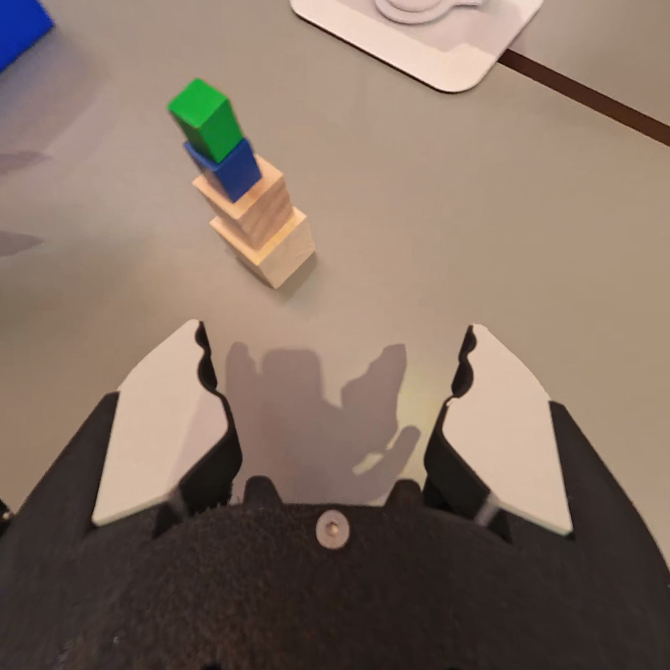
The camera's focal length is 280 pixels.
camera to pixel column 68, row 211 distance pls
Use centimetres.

27.2 centimetres

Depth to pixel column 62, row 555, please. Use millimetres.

49 millimetres

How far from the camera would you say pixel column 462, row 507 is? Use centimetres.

6.6 centimetres

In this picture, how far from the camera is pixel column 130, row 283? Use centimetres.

25.5 centimetres

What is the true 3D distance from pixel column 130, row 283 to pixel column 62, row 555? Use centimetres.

26.2 centimetres

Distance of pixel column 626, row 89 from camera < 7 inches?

no

